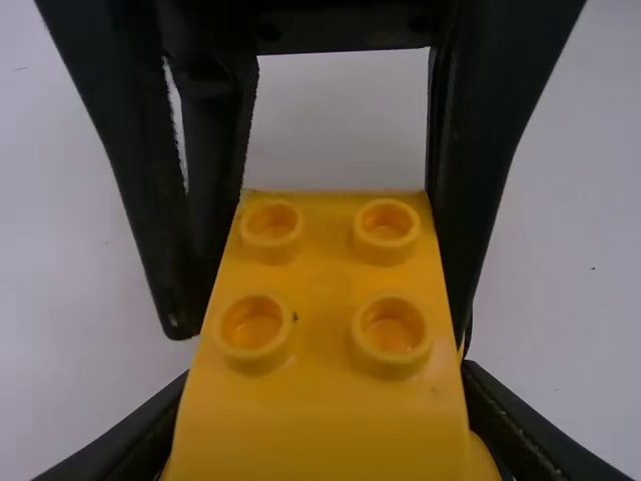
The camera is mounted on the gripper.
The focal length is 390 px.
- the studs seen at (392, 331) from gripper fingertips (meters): 0.04
